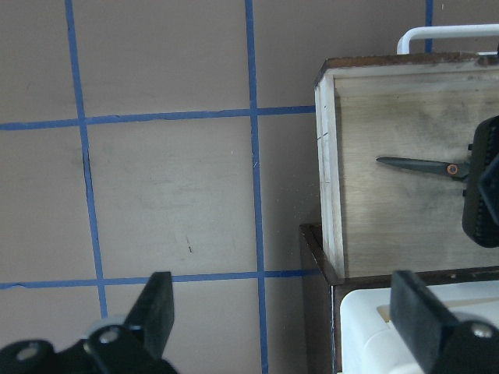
Vertical offset of the white bar handle w.r.t. gripper axis, gripper frame. Answer in cm. Use a full sentence.
In the gripper's own frame, the white bar handle's up/down displacement from the approach line is 14.8 cm up.
For the next grasp on the white bar handle, shift left or shift right? Use a full sentence.
Relative to the end effector, the white bar handle falls on the right.
